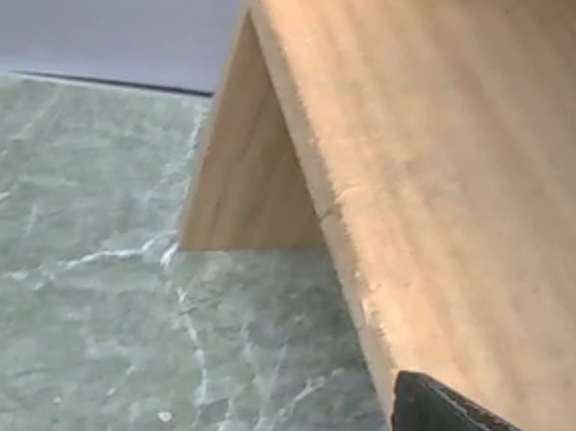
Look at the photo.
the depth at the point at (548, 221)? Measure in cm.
33.4 cm.

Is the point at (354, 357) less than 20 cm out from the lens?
No.

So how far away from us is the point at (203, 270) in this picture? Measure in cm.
53.7 cm.

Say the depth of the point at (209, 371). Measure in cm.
48.9 cm.

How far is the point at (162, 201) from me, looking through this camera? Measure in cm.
56.5 cm.

